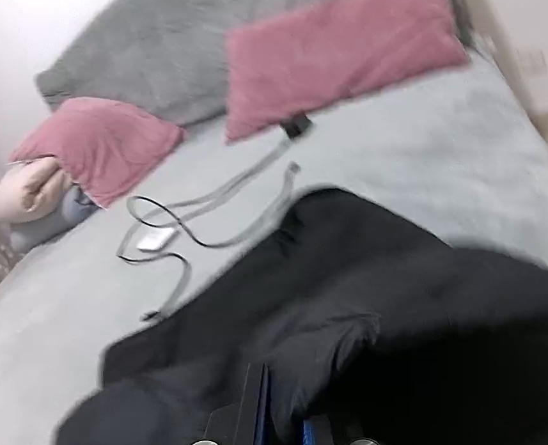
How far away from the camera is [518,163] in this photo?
406mm

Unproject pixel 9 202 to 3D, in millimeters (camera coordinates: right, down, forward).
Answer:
(-923, -94, 1146)

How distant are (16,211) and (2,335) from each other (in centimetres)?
53.4

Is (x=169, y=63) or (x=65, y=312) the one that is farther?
(x=169, y=63)

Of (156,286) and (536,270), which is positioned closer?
(536,270)

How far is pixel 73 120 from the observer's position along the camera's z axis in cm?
124.0

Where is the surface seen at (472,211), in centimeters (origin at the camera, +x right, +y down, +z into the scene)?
(20.6, -1.5, 37.1)

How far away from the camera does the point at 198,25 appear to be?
1.225m

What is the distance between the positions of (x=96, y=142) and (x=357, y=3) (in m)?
0.939

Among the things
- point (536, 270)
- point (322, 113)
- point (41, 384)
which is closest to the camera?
point (536, 270)

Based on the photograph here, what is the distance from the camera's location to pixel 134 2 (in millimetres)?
1263

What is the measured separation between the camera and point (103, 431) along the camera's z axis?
0.200 metres

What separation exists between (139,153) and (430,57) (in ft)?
3.121

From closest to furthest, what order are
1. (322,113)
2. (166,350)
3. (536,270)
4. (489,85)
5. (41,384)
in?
(536,270)
(166,350)
(41,384)
(489,85)
(322,113)

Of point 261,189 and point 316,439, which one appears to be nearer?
point 316,439

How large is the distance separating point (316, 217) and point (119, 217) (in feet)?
2.631

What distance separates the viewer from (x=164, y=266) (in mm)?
624

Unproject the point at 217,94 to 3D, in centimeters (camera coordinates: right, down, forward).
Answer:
(-19.4, -44.0, 127.9)

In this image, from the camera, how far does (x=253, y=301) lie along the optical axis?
0.998 feet

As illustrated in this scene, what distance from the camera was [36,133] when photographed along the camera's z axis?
1.250m

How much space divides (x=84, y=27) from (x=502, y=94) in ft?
5.278

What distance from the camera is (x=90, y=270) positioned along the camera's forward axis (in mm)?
795

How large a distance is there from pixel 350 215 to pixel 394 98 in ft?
1.819
